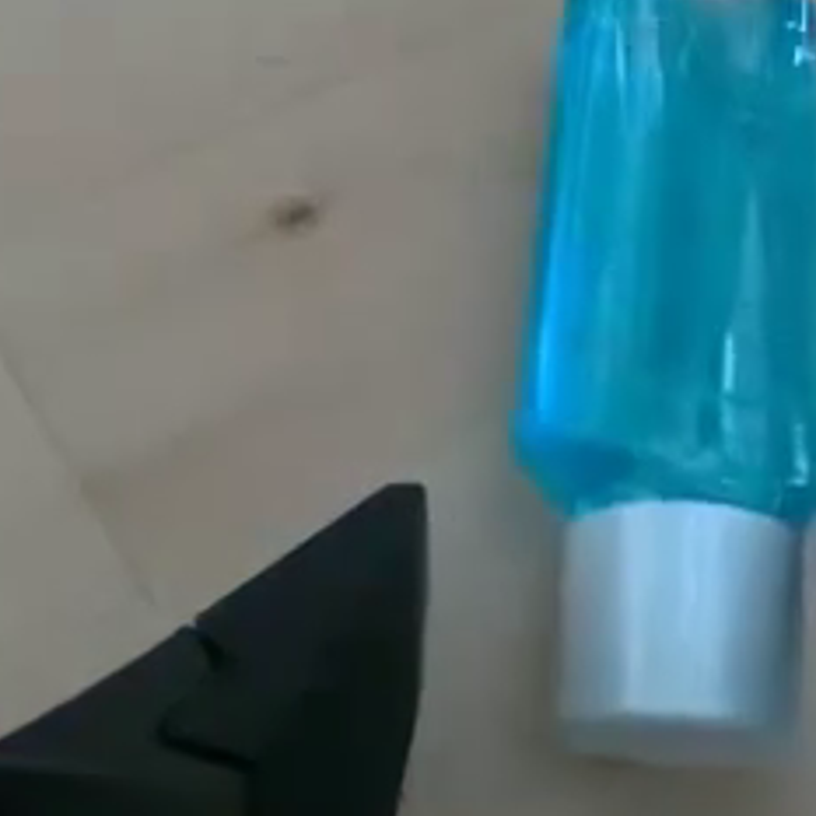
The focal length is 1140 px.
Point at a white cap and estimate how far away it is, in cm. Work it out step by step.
Position in the image: (684, 572)
Endpoints: (681, 502), (681, 761)
Size in the image = 761 - 502 = 259 px
True size ≈ 2.3 cm
Distance from the camera = focal length × true size / size in the image = 1140 × 2.3 / 259 = 10.1 cm
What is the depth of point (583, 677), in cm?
10.2
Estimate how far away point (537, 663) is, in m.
0.112
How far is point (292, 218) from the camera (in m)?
0.129
